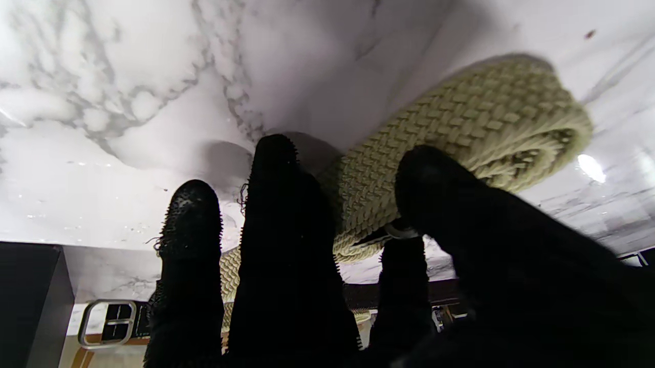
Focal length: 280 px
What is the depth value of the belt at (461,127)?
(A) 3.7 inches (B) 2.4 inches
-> (A)
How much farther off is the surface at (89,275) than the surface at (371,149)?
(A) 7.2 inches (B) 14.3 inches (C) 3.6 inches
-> (C)
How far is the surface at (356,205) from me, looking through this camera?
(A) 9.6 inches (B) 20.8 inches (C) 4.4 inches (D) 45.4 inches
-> (C)
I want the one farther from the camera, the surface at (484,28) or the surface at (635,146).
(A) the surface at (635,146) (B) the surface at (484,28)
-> (A)
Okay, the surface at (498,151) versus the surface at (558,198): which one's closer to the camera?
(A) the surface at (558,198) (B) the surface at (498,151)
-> (B)
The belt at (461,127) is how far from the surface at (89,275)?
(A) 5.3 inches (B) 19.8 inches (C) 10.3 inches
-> (C)
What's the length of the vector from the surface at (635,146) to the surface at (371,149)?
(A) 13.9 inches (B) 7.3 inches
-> (B)
